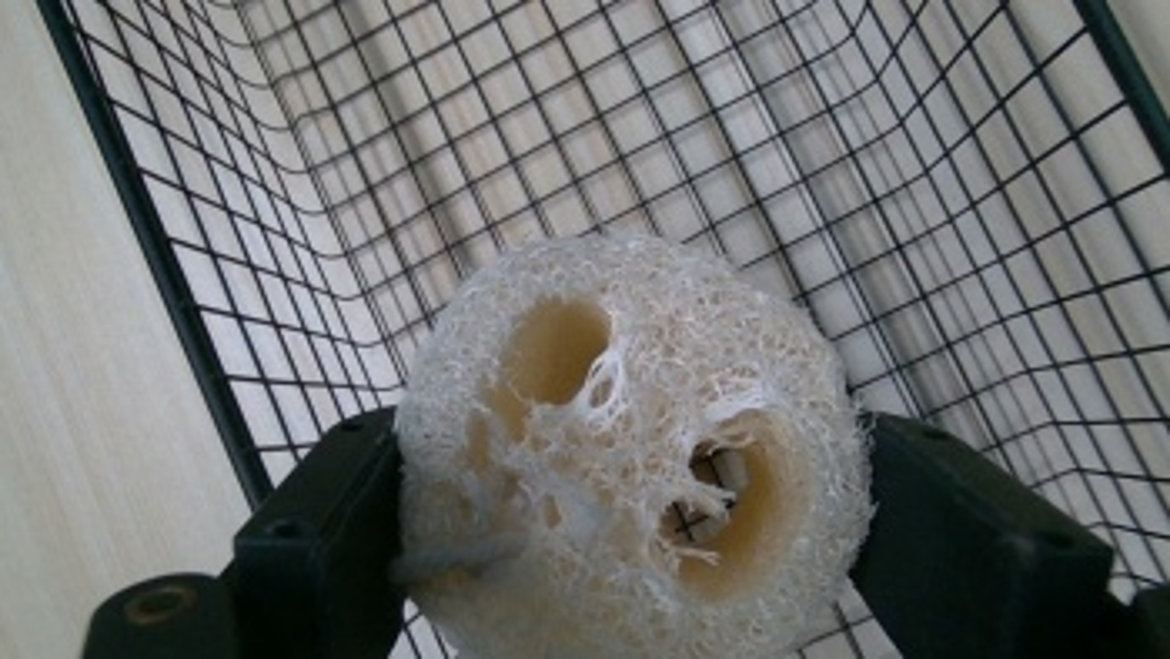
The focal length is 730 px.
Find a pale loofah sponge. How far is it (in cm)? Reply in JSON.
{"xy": [616, 379], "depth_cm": 8.5}
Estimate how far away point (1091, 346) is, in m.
0.172
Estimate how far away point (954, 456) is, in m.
0.084
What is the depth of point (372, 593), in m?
0.082
